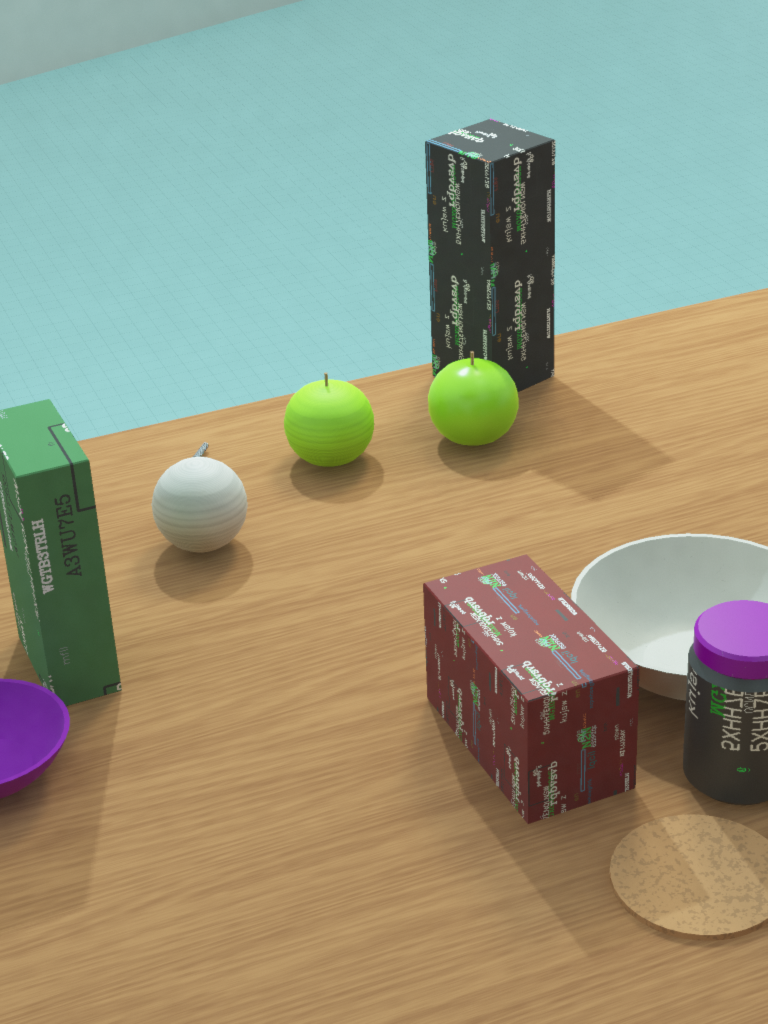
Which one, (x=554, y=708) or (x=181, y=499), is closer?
(x=554, y=708)

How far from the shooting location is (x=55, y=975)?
3.091 ft

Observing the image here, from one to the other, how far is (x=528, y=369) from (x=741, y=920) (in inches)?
23.98

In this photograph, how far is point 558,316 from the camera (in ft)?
11.413

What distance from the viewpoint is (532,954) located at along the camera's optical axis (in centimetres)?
94.0

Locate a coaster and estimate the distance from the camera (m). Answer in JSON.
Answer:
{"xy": [693, 877], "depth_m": 0.978}

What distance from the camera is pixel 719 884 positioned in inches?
38.29

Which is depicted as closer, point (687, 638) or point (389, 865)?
point (389, 865)

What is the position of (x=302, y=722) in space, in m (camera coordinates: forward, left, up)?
(1.113, 0.048, -0.125)

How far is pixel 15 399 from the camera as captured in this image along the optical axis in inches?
129.19

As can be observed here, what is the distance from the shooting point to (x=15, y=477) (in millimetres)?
1052

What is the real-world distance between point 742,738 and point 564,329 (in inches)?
97.44

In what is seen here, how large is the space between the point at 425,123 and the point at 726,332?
117.79 inches

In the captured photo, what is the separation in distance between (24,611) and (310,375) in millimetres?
2187

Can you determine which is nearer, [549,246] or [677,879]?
[677,879]

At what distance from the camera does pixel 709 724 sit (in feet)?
3.304

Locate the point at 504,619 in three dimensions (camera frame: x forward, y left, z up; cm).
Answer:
(104.8, -6.7, -6.0)

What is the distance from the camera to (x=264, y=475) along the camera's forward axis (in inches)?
53.98
